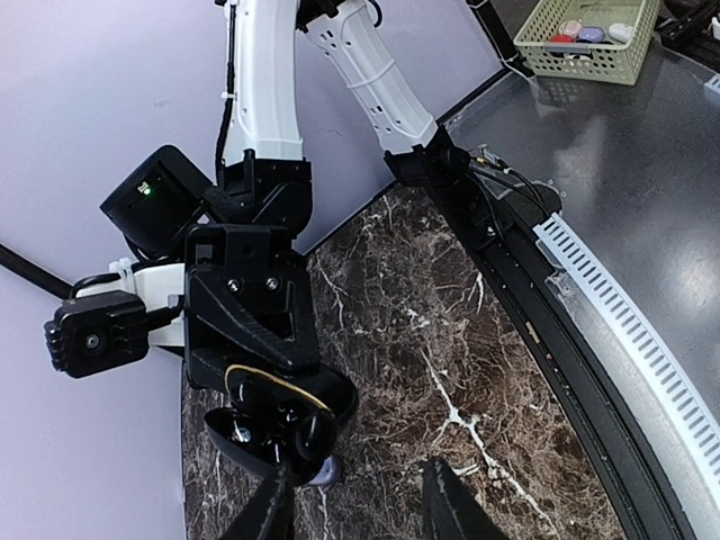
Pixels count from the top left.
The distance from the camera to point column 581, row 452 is 30.5 centimetres.
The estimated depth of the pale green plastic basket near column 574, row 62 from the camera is 47.9 centimetres.
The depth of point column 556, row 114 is 51.6 centimetres.
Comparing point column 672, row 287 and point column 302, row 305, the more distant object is point column 672, row 287.
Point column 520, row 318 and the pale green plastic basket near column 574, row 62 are 42.1 centimetres apart.
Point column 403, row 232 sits 61.4 centimetres from the camera.
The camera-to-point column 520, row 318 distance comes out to 42.3 centimetres.
